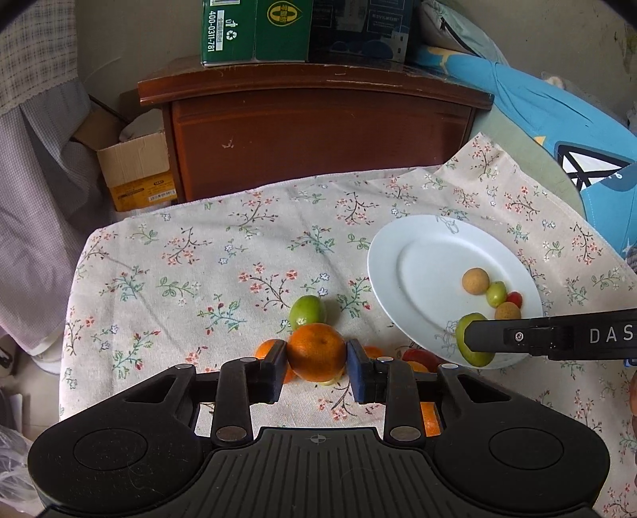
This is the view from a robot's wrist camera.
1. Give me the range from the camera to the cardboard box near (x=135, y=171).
0.396 m
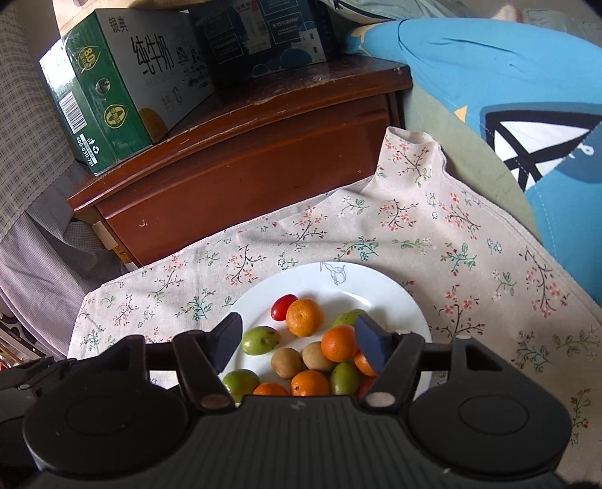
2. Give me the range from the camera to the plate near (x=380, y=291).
0.253 m
